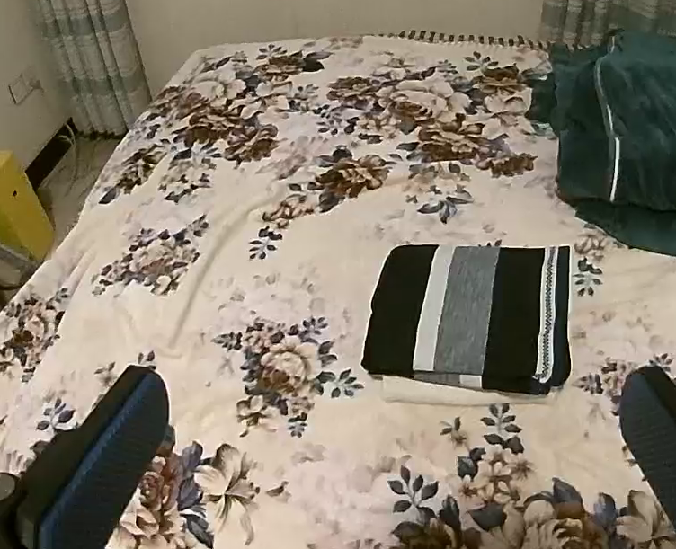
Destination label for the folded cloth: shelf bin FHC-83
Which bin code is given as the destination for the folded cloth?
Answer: FHC-83
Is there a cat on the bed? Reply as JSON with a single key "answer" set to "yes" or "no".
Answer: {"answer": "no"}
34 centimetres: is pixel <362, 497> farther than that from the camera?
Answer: Yes
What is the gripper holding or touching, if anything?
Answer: The gripper is open and isn't holding anything.
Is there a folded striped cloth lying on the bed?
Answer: Yes, there is.
